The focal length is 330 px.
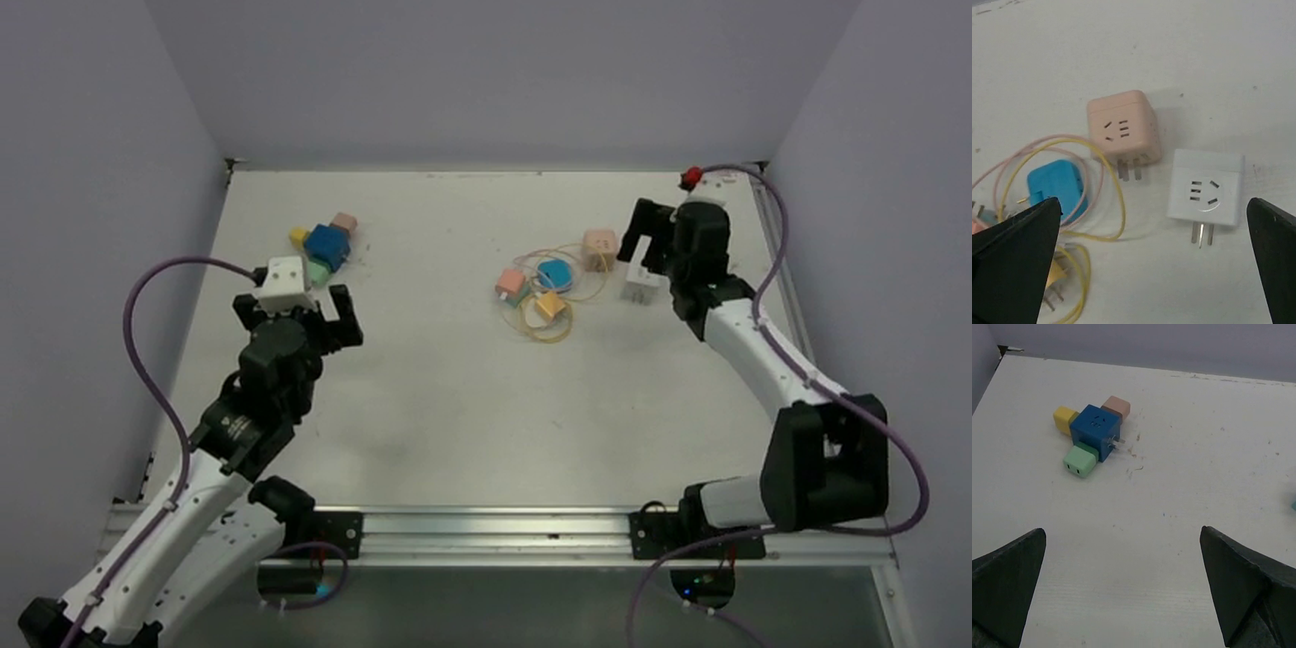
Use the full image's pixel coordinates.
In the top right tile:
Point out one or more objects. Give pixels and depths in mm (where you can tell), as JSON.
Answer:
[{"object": "loose white adapter", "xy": [1206, 187], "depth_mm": 256}, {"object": "loose peach adapter", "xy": [1122, 128], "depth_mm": 291}, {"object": "blue plug", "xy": [1057, 191]}]

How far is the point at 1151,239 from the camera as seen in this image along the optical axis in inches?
12.48

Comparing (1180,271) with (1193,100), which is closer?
(1180,271)

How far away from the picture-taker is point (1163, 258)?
309 mm

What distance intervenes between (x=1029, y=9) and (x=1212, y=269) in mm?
383

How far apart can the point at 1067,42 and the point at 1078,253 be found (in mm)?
247

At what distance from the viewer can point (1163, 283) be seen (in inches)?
11.97

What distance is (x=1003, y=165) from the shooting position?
382 millimetres

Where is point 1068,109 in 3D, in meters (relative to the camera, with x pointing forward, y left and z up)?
(0.376, 0.073, 0.059)

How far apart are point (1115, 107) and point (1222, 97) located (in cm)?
11.5

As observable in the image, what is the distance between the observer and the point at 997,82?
1.350 feet

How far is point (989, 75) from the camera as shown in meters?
0.42

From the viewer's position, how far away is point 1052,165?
0.35 m

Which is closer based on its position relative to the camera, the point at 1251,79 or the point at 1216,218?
the point at 1216,218

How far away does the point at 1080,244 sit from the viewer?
335 mm

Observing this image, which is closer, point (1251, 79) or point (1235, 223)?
point (1235, 223)

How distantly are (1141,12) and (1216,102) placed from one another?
14.5 centimetres

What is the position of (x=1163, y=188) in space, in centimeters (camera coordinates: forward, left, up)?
(32.5, -3.0, -2.7)
